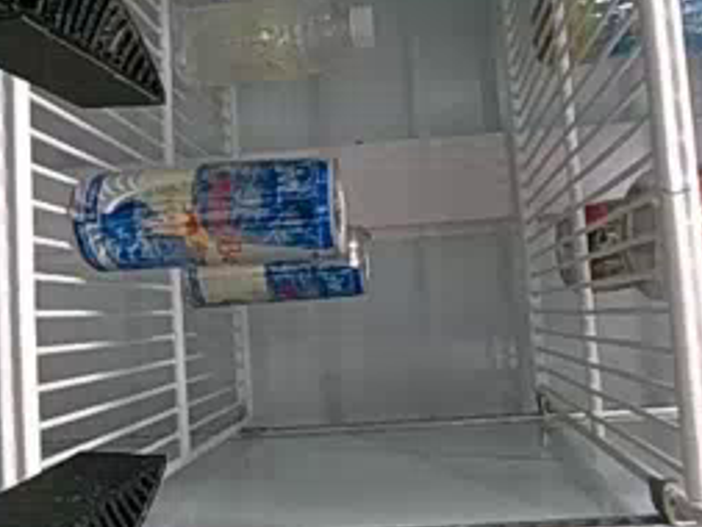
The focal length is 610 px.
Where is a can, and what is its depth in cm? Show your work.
Location: (251, 212)
Edges: (205, 163), (212, 266)
Size in the image = √((212 − 205)² + (266 − 163)²) = 103 px
Actual size ≈ 5.2 cm
Distance from the camera = focal length × actual size ÷ size in the image = 610 × 5.2 ÷ 103 = 30.8 cm
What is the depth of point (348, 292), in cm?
43.3
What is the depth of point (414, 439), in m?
0.504
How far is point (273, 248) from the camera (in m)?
0.306
